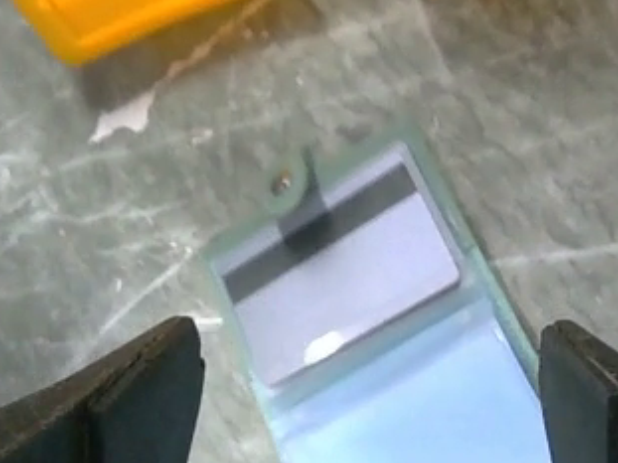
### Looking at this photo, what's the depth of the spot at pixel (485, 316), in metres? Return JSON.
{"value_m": 0.26}

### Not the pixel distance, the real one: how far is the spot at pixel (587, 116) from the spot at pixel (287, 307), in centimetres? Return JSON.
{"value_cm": 13}

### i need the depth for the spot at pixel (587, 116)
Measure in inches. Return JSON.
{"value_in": 10}

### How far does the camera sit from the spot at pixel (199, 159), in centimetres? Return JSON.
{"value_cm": 34}

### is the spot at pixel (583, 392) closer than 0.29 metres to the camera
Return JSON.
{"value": true}

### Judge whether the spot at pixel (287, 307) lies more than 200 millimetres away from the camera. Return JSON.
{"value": true}

